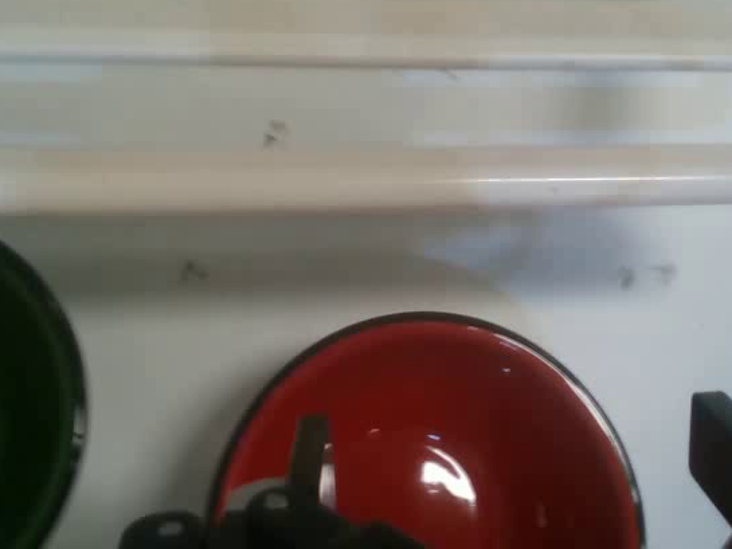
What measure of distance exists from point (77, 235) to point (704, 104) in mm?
311

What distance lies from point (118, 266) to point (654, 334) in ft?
0.804

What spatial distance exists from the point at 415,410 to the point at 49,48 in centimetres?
20.4

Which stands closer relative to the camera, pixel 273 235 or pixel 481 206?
pixel 481 206

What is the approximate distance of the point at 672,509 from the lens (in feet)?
1.188

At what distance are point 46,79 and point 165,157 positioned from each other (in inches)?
5.93

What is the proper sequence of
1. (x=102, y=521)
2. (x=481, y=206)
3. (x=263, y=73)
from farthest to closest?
(x=263, y=73) → (x=102, y=521) → (x=481, y=206)

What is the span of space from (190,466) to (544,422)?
14.5cm

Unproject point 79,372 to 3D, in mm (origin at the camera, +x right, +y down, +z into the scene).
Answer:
(-100, 34, 285)

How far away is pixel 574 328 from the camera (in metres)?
0.376

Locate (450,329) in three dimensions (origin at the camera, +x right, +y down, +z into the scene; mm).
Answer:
(32, 21, 307)

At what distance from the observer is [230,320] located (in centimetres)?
35.0

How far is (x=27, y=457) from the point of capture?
305mm

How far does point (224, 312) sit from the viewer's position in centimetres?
35.0

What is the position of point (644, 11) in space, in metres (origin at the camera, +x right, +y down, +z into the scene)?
(0.083, -0.079, 0.247)

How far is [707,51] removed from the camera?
9.55 inches

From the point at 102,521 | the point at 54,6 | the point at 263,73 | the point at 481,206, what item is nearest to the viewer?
the point at 54,6

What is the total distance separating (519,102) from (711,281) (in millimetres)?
126

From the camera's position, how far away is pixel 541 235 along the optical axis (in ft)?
1.263

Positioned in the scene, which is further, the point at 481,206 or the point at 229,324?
the point at 229,324

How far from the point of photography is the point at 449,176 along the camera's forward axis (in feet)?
0.848

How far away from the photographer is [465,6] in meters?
0.235

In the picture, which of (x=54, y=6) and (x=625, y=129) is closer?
(x=54, y=6)
